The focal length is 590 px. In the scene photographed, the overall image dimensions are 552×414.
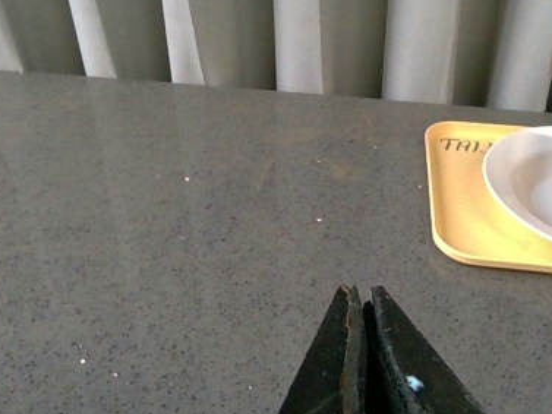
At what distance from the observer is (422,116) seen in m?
0.670

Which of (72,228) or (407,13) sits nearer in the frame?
(72,228)

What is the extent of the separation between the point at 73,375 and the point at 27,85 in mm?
492

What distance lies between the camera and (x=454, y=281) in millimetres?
437

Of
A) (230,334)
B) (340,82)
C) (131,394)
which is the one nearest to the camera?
(131,394)

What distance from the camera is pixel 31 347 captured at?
1.302 feet

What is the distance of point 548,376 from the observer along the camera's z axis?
363 millimetres

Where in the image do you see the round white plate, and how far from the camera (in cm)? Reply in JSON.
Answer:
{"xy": [526, 190], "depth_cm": 51.2}

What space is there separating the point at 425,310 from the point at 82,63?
583 mm

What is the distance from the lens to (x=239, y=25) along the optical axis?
69.6cm

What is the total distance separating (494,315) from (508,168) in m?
0.169

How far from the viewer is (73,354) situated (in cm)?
39.1

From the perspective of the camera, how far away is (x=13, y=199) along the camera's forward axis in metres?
0.540

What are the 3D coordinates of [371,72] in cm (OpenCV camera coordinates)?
(11.8, -16.6, 71.0)

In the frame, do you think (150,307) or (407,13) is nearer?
(150,307)

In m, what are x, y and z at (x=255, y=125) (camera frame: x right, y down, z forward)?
(-0.022, -0.092, 0.653)

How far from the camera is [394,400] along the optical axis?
7.6cm

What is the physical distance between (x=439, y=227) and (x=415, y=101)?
26.2cm
